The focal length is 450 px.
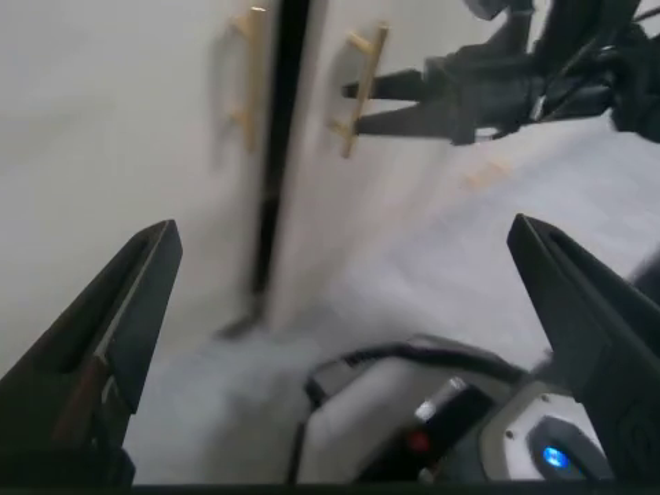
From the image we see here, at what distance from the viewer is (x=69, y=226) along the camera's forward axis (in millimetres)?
394

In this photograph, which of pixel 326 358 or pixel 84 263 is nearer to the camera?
pixel 84 263

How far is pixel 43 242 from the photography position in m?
0.388

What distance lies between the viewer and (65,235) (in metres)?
0.399

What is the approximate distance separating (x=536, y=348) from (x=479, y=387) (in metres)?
0.446

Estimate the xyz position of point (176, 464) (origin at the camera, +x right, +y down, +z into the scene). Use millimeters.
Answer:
(-255, 359, 728)

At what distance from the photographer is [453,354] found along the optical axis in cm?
70.2

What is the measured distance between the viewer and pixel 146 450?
2.377ft

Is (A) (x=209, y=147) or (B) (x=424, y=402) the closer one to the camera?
(A) (x=209, y=147)

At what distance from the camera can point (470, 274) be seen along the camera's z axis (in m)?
1.082

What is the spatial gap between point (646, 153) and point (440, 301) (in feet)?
3.553

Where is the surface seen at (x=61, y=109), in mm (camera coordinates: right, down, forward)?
(-192, -99, 314)

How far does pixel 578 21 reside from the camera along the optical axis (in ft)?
1.013

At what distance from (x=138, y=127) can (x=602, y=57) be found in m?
0.362

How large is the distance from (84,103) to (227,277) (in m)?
0.398

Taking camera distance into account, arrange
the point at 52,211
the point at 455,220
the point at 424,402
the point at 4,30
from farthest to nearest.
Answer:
the point at 455,220
the point at 424,402
the point at 52,211
the point at 4,30

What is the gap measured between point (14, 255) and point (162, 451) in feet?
1.599

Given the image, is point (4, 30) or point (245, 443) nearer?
point (4, 30)

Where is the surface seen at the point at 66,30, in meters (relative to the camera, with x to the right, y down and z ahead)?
(-0.168, -0.138, 0.279)

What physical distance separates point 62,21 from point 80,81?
0.045 metres

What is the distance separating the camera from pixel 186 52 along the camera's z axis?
14.06 inches

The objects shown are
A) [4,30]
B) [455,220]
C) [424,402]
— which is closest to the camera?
[4,30]

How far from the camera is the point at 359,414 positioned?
2.111 feet
